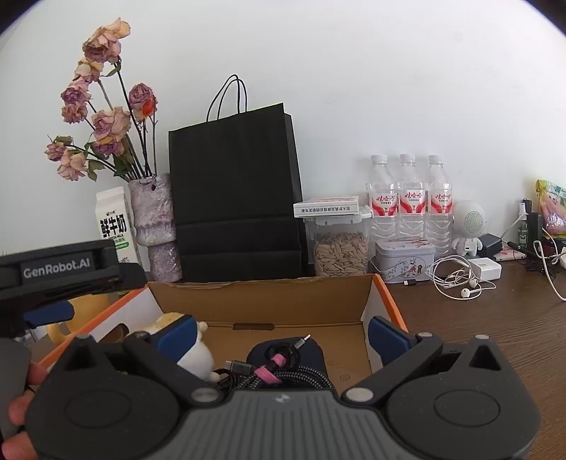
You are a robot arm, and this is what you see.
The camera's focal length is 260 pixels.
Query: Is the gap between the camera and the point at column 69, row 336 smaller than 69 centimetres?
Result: yep
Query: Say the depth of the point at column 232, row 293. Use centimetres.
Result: About 34.1 centimetres from the camera.
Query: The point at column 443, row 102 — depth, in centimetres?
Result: Depth: 43.1 centimetres.
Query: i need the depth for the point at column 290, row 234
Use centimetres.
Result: Around 46.5 centimetres.
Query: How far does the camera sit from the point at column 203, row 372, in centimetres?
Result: Roughly 20.8 centimetres.
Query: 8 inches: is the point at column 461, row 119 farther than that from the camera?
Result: yep
